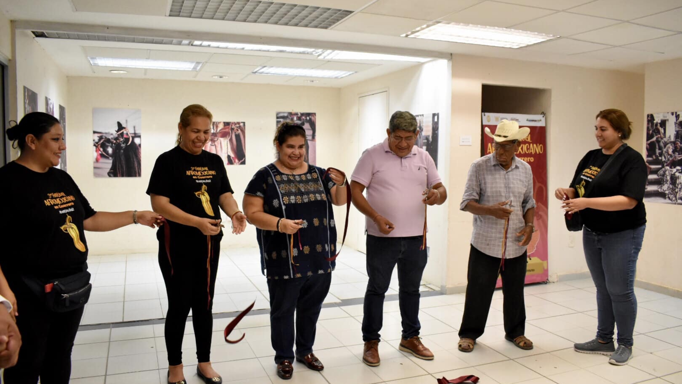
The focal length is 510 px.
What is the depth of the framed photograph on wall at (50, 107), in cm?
553.1
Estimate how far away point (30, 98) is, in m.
4.422
